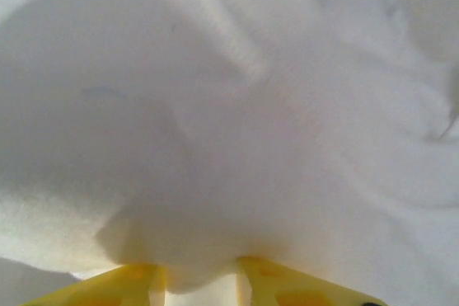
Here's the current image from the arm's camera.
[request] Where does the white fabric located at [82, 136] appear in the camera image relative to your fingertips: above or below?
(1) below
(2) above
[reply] (2)
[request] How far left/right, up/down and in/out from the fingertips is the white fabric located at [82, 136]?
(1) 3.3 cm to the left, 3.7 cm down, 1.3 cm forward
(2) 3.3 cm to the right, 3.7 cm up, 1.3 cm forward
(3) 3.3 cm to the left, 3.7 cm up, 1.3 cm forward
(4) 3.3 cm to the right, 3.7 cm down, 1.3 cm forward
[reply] (3)
